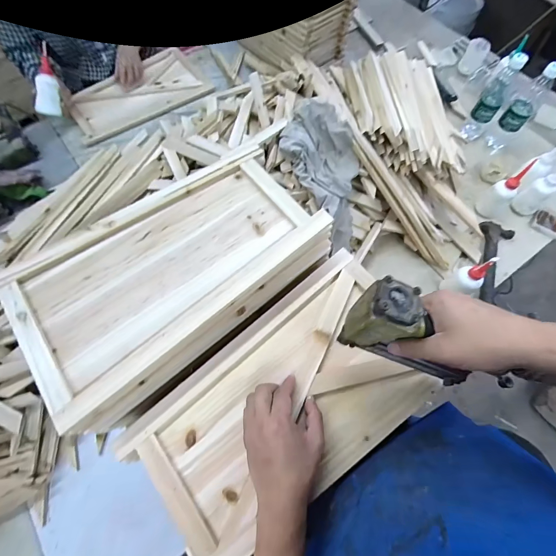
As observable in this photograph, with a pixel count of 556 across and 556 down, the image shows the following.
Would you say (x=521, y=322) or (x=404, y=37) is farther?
(x=404, y=37)

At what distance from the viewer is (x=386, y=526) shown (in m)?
0.282

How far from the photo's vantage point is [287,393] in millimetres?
404

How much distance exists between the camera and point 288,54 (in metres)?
1.011

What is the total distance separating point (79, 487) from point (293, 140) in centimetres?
83.7

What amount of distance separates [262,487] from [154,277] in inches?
12.14

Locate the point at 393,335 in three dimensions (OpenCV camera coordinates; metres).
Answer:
(0.120, 0.060, 0.318)

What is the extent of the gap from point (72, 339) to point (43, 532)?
0.443 metres

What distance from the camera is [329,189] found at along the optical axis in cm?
71.6

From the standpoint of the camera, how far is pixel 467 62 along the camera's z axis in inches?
41.00

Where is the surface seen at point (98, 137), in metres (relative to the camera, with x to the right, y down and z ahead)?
(-0.536, -0.421, 0.914)

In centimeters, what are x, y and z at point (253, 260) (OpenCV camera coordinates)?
(-3.7, -2.6, 45.5)

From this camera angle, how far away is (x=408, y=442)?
384mm

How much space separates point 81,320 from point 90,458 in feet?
1.221

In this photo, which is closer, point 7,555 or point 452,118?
point 7,555

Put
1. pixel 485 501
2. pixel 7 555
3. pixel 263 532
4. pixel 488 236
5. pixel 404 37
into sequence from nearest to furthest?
pixel 485 501 < pixel 263 532 < pixel 7 555 < pixel 488 236 < pixel 404 37

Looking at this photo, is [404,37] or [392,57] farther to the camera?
[404,37]

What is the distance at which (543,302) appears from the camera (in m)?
1.396

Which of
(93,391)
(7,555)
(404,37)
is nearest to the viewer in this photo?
(93,391)

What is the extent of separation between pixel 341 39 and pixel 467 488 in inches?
47.16

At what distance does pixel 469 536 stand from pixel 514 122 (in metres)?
1.007

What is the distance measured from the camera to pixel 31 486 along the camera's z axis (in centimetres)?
58.2

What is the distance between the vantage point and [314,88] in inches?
32.28
